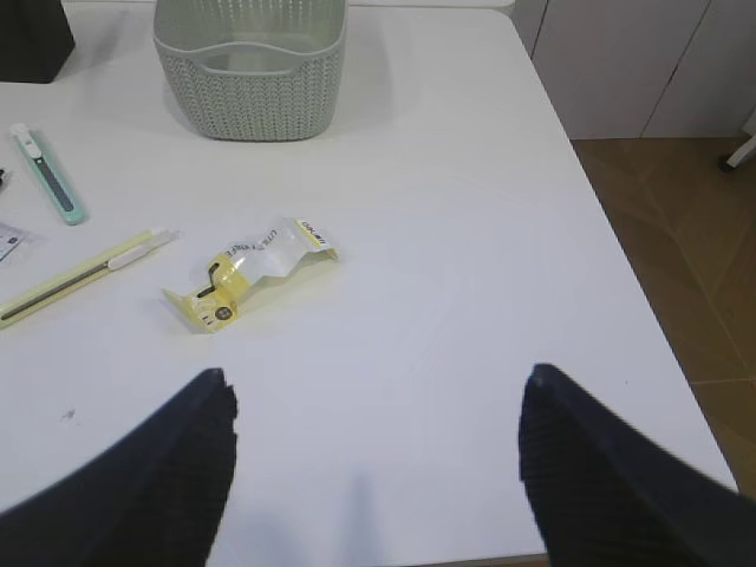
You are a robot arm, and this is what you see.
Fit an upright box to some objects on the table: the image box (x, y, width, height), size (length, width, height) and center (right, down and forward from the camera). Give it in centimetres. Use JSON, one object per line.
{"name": "clear plastic packet", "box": [163, 219, 175, 113], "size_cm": [11.0, 4.0, 3.1], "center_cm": [-8.7, -0.7, 40.3]}

